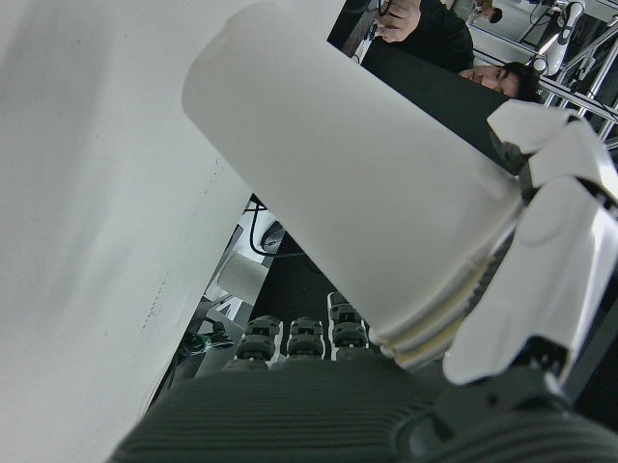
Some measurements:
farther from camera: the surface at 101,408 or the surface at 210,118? As for the surface at 101,408 and the surface at 210,118, the farther away is the surface at 101,408.
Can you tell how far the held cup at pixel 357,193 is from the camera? The held cup at pixel 357,193 is at a depth of 119 millimetres.
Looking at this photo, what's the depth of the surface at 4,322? The surface at 4,322 lies at roughly 233 millimetres from the camera.
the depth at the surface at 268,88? The surface at 268,88 has a depth from the camera of 138 millimetres.
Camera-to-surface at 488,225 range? From where the picture was taken, the surface at 488,225 is about 107 millimetres away.
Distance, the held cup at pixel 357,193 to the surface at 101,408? Between the held cup at pixel 357,193 and the surface at 101,408, the distance is 404 millimetres.
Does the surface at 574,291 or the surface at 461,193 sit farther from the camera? Comparing the surface at 574,291 with the surface at 461,193, the object at greater depth is the surface at 461,193.
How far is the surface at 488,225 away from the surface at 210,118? As the crow flies, the surface at 488,225 to the surface at 210,118 is 95 millimetres.
